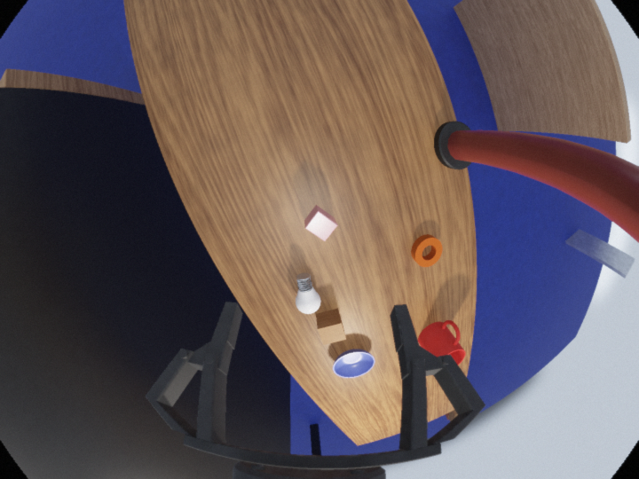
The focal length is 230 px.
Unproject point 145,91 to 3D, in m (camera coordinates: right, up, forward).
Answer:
(-0.314, 0.266, 0.279)

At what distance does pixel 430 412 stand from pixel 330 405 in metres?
0.501

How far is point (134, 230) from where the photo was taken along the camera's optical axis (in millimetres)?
589

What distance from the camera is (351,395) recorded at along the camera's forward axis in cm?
59.7

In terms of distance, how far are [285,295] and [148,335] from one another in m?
0.452

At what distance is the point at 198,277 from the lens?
88.0 cm

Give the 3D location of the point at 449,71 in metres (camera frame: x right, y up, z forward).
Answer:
(0.759, 0.982, 0.973)

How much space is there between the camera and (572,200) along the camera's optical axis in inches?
53.28

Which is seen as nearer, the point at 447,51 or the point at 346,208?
the point at 346,208

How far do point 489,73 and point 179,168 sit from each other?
1.662 m

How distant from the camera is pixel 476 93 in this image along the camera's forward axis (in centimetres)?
102.2

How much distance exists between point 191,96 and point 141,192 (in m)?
0.567

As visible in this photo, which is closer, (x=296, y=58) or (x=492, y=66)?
(x=296, y=58)

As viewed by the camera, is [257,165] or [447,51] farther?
[447,51]

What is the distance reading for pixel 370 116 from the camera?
1.111 ft

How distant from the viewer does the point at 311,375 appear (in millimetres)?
543

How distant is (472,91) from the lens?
101.8 cm
